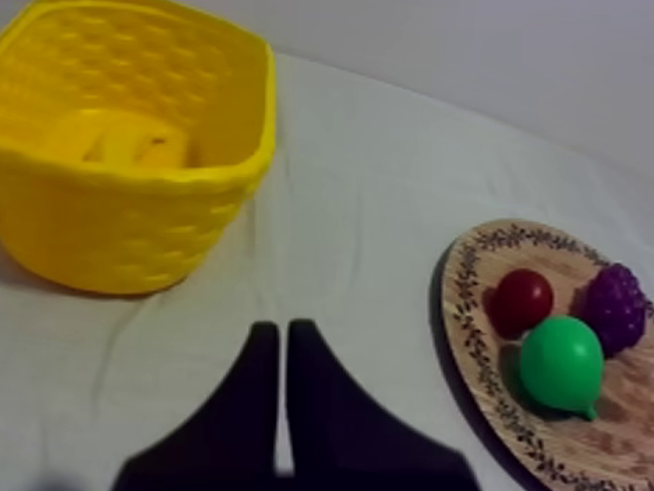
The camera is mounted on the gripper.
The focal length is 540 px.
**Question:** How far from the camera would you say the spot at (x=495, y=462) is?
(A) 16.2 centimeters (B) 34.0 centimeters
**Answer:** B

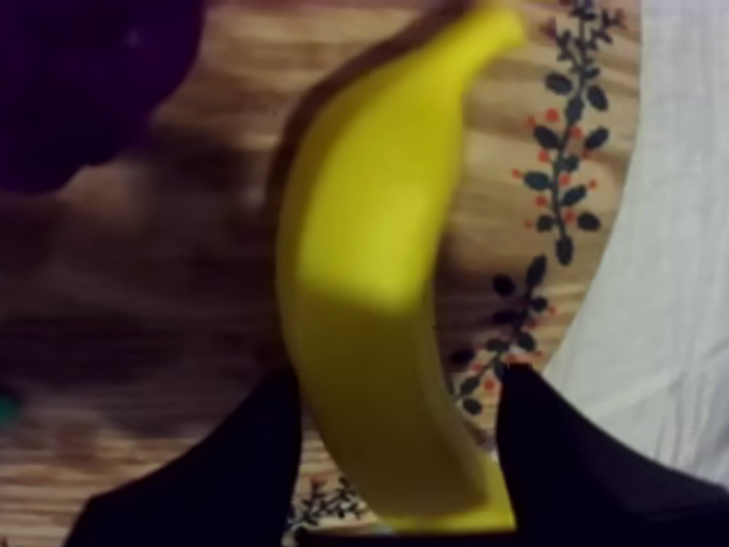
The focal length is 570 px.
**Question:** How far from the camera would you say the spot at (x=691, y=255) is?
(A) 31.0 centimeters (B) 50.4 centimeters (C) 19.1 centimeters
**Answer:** C

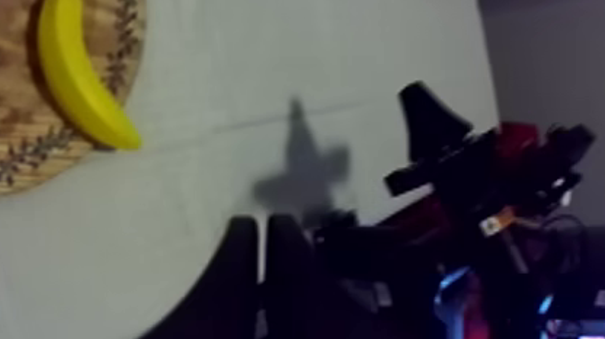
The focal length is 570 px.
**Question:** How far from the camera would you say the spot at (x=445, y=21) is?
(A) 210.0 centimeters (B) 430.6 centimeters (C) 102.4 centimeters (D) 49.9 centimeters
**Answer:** C

